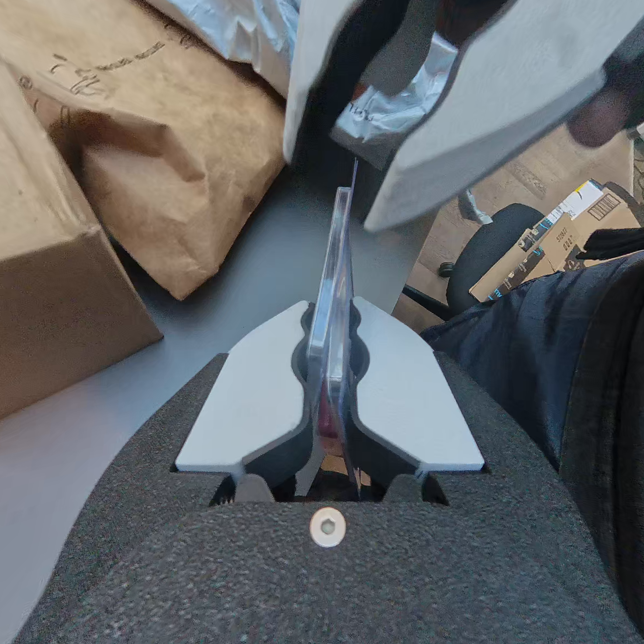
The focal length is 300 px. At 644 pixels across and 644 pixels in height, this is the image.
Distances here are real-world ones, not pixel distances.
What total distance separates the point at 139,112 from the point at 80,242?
0.304 feet

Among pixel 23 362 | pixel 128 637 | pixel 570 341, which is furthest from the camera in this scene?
pixel 570 341

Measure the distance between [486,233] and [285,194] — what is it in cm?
71.4

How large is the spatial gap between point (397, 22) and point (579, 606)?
12.7 cm

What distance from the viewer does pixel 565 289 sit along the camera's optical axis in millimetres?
216

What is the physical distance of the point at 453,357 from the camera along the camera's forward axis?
30.9cm

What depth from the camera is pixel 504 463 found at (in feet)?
0.202

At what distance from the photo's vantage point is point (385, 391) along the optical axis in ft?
0.261

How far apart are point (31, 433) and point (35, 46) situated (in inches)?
7.53

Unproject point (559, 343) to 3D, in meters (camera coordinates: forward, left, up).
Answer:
(0.192, -0.159, -0.014)

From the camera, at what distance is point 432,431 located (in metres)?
0.069

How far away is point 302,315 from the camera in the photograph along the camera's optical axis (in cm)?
11.4

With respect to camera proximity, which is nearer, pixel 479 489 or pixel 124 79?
pixel 479 489

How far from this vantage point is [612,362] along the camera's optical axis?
154 millimetres

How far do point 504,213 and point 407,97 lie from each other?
2.583ft

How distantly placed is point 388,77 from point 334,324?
95 millimetres

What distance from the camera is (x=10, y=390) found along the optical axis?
146 millimetres

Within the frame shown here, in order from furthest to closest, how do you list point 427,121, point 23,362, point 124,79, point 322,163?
point 322,163, point 124,79, point 23,362, point 427,121

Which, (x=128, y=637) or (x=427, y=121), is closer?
(x=128, y=637)

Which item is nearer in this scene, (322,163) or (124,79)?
(124,79)

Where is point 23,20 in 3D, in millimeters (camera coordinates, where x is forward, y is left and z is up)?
(140, 134, 136)

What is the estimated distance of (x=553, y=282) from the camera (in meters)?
0.233

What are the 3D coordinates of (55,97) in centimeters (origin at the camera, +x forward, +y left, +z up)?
(13.1, 11.3, 9.5)
